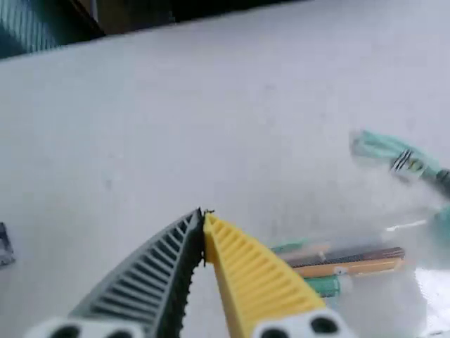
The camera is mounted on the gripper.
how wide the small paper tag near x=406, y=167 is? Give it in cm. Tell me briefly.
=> The physical width of the small paper tag near x=406, y=167 comes out to 3.0 cm.
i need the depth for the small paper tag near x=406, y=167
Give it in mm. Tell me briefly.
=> The depth of the small paper tag near x=406, y=167 is 356 mm.
